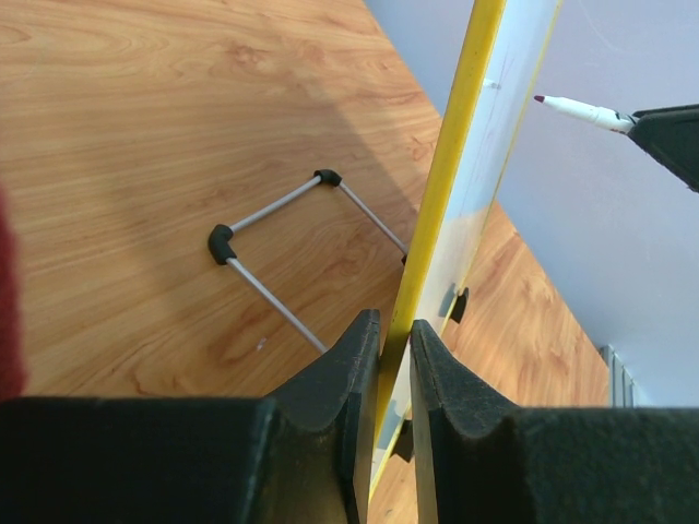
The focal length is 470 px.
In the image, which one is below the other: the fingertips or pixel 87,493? Pixel 87,493 appears below the fingertips in the image.
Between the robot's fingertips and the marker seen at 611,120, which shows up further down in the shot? The robot's fingertips are further down in the shot.
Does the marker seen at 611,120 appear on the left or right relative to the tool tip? I'd say right.
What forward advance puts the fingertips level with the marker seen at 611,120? Roughly 136 mm ahead of the tips.
